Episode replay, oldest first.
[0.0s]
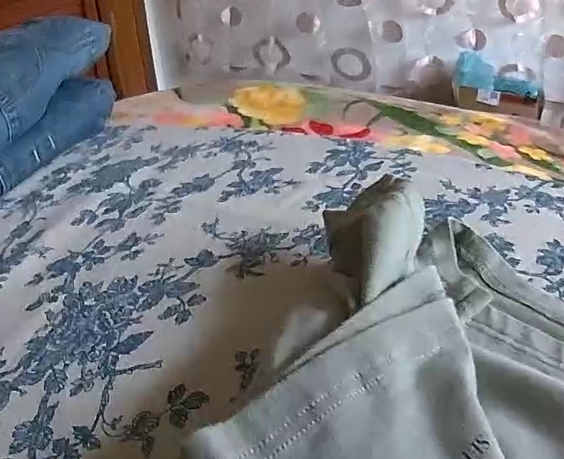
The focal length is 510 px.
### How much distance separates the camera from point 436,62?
~1.85m.

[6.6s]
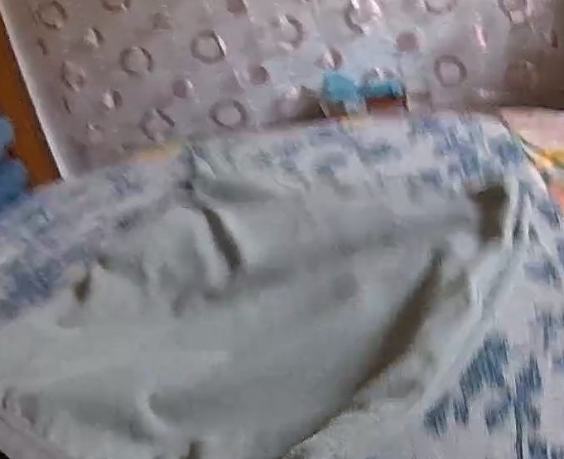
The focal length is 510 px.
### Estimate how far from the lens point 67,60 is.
~2.17m.

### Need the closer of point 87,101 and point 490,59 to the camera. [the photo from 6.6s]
Point 490,59.

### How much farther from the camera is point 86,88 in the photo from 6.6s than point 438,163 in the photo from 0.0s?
1.92m.

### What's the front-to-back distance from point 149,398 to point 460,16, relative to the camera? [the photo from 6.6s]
~1.71m.

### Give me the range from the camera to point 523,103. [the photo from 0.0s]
~1.61m.

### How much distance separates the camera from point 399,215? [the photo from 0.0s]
~0.18m.

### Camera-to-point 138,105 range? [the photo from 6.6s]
~2.22m.

